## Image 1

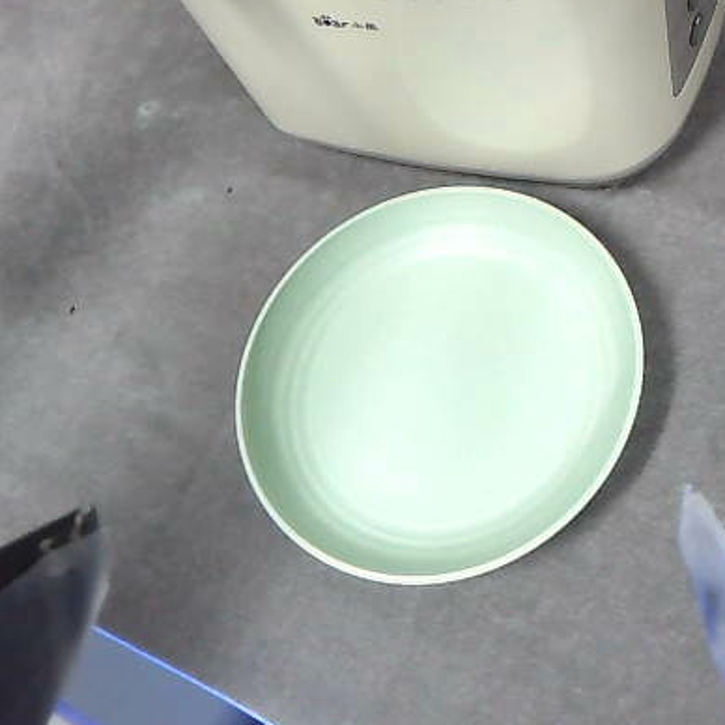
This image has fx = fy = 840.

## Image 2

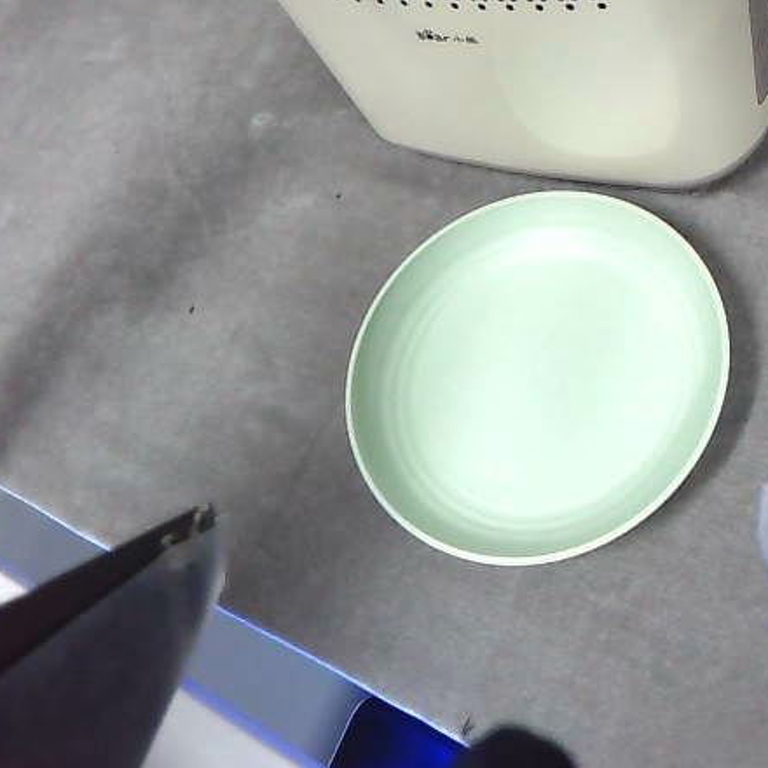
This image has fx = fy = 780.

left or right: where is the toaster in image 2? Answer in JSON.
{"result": "right"}
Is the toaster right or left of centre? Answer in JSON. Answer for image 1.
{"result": "right"}
